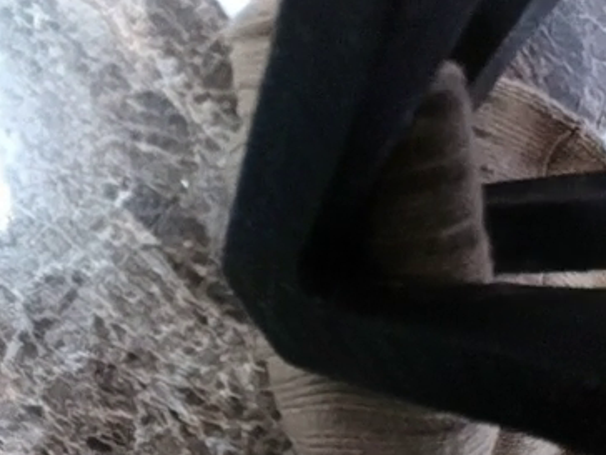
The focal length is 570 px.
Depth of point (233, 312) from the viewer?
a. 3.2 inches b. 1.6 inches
a
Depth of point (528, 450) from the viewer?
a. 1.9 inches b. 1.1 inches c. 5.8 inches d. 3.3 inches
d
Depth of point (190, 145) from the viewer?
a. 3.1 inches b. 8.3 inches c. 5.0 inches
a
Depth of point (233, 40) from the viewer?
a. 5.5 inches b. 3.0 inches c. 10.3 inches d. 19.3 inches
b
